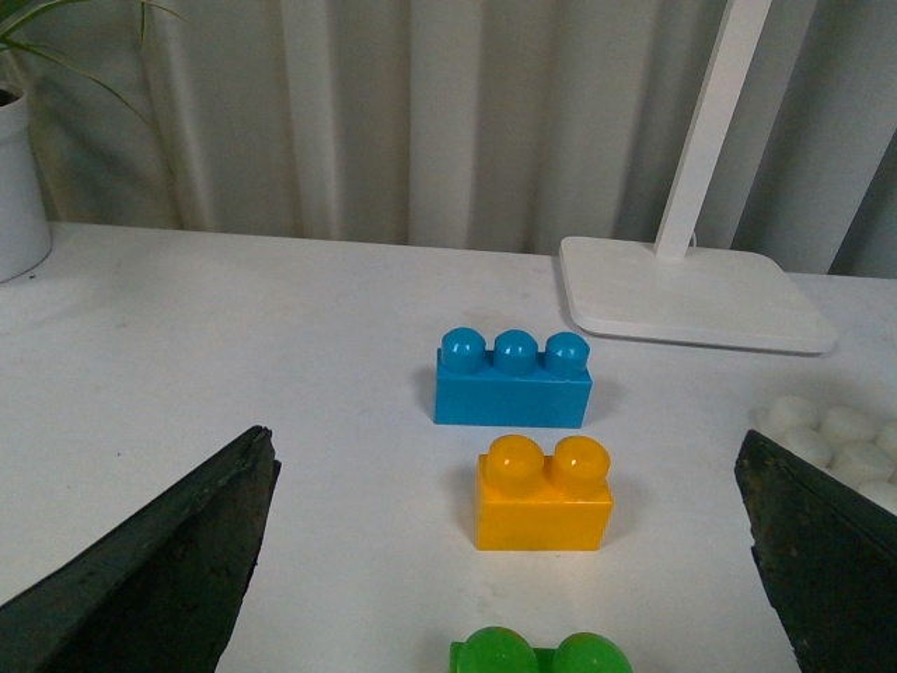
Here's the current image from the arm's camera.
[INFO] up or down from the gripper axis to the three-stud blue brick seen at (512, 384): down
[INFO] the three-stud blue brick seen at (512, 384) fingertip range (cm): 24.2
